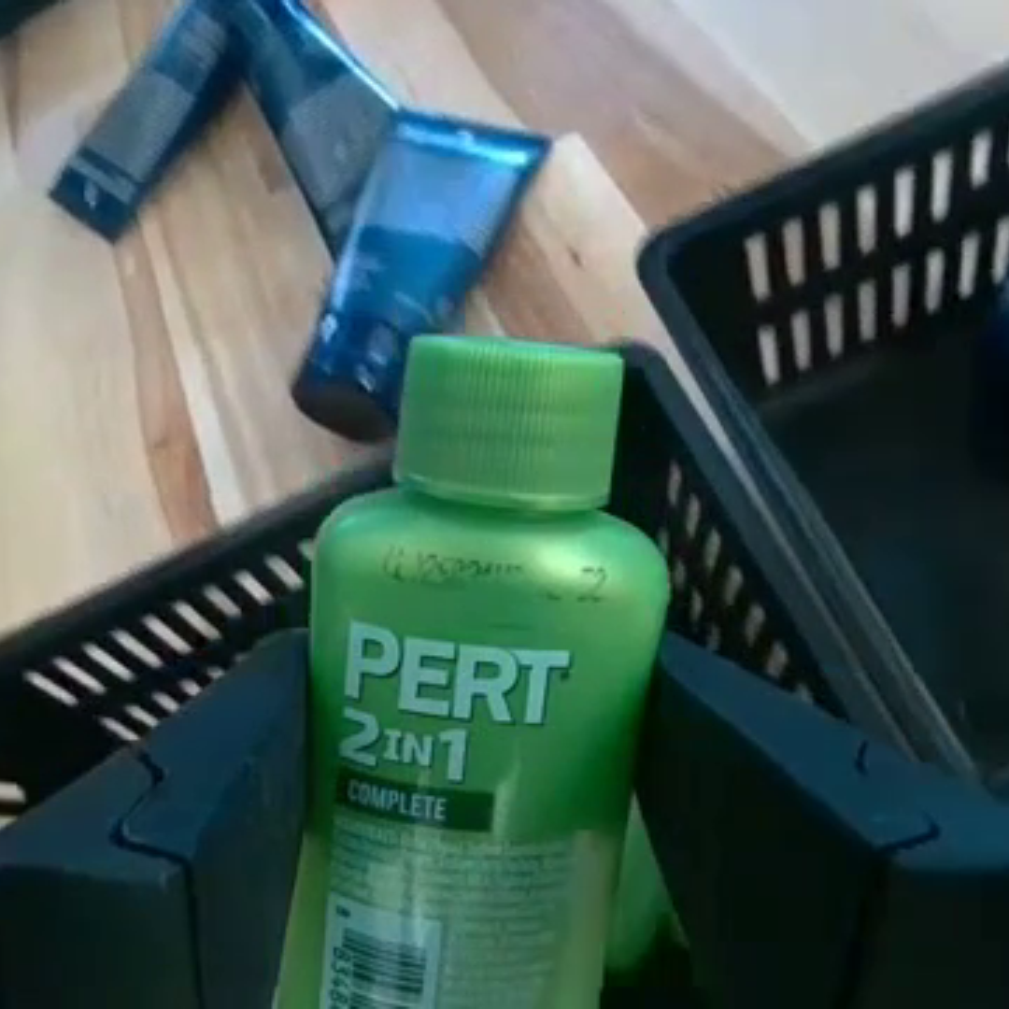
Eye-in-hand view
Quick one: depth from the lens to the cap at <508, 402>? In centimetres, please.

8.5 centimetres

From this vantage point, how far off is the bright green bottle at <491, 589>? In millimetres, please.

83 millimetres

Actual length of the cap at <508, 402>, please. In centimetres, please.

2.1 centimetres

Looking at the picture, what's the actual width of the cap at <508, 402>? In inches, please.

0.6 inches

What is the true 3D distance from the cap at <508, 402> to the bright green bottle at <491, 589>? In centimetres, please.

1.8 centimetres

